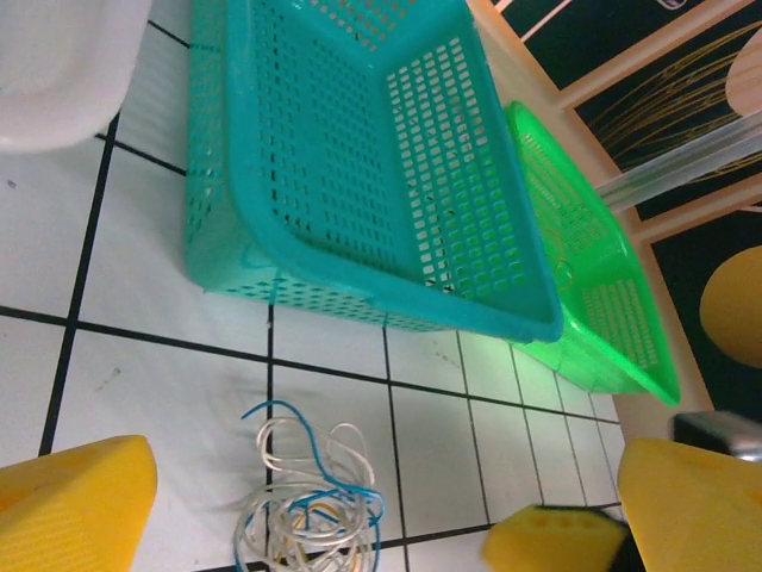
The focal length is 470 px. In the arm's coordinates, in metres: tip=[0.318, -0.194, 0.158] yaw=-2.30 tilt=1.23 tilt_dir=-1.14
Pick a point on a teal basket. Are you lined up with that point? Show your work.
Teal basket: at (358, 191)
Spot straight below the gripper: (92, 522)
Offset right in the picture ≈ 0.120 m
Offset up in the picture ≈ 0.252 m
Picture right, in the arm's axes = (cos(yaw), sin(yaw)) = (cos(-2.30), sin(-2.30)) = (-0.666, -0.746)
Picture up, in the arm's axes = (-sin(yaw), cos(yaw)) = (0.746, -0.666)
Move = offset right × picture right + offset up × picture up = 0.120 × (-0.666, -0.746) + 0.252 × (0.746, -0.666) = (0.108, -0.257) m
Target = tip + move = (0.318, -0.194) + (0.108, -0.257) = (0.426, -0.451) m
Length of the move = √(0.108² + (-0.257)²) = 0.279 m
Lined up (within 0.02 m)? 0.279 ≥ 0.02, so no
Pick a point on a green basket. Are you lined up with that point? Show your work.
Green basket: at (614, 352)
Spot straight below the gripper: (92, 522)
Offset right in the picture ≈ 0.354 m
Offset up in the picture ≈ 0.161 m
Picture right, in the arm's axes = (cos(yaw), sin(yaw)) = (cos(-2.30), sin(-2.30)) = (-0.666, -0.746)
Picture up, in the arm's axes = (-sin(yaw), cos(yaw)) = (0.746, -0.666)
Move = offset right × picture right + offset up × picture up = 0.354 × (-0.666, -0.746) + 0.161 × (0.746, -0.666) = (-0.116, -0.371) m
Target = tip + move = (0.318, -0.194) + (-0.116, -0.371) = (0.202, -0.565) m
Length of the move = √((-0.116)² + (-0.371)²) = 0.389 m
Lined up (within 0.02 m)? 0.389 ≥ 0.02, so no
